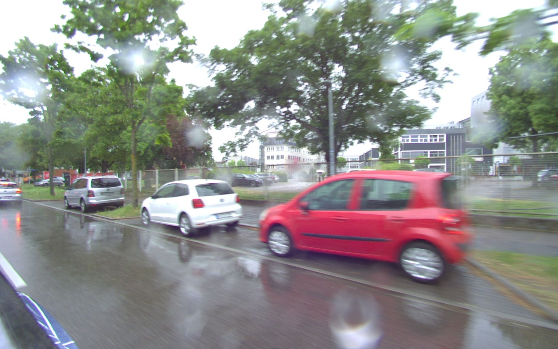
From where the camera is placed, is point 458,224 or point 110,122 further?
point 110,122

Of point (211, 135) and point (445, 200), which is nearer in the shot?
point (445, 200)

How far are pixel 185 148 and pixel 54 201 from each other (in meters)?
9.76

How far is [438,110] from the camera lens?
13547mm

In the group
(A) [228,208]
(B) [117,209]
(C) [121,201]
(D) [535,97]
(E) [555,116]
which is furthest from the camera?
(D) [535,97]

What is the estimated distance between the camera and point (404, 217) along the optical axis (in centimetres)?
414

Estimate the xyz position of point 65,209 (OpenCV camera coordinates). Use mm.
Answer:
(-11039, 1826, 15280)

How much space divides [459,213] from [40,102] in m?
24.8

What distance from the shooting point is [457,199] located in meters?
3.95

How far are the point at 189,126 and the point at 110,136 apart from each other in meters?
7.59

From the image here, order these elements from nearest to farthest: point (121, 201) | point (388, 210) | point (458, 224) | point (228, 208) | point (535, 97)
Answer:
point (458, 224), point (388, 210), point (228, 208), point (121, 201), point (535, 97)

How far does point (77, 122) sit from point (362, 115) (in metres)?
30.6

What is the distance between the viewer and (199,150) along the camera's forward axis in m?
23.3

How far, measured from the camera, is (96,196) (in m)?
13.2

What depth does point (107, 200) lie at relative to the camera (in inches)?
531

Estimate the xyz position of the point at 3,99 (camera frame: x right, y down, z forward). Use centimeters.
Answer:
(-1713, -456, 1828)

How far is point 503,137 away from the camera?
959 inches

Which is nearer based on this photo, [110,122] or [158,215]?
[158,215]

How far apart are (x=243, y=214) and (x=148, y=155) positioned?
620 inches

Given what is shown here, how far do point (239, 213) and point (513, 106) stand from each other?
2550 cm

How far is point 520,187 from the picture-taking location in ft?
23.5

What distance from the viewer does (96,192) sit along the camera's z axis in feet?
43.4

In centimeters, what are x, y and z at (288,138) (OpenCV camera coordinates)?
(74, -182, 1554)
